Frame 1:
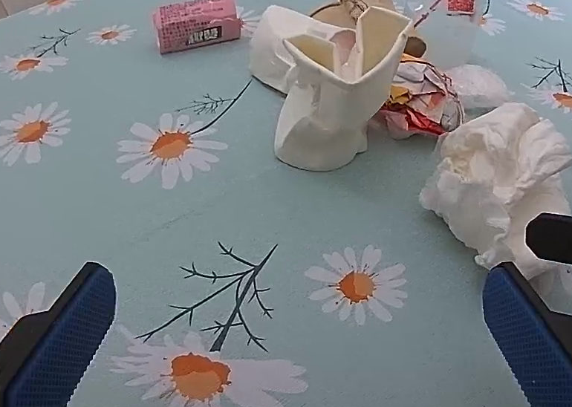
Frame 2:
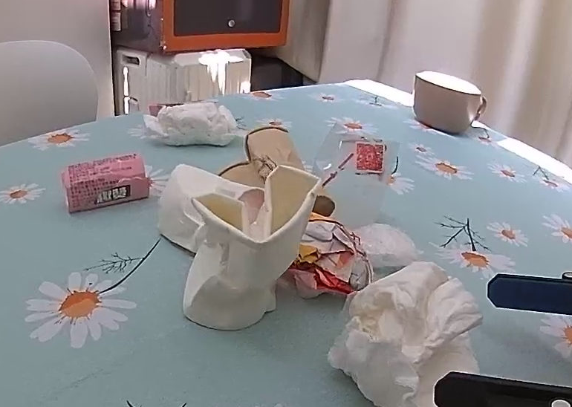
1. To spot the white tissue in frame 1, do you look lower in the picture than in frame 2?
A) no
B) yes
A
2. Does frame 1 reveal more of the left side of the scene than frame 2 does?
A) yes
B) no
A
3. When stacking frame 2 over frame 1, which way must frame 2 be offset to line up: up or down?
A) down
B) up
B
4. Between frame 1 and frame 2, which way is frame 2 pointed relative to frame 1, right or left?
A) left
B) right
B
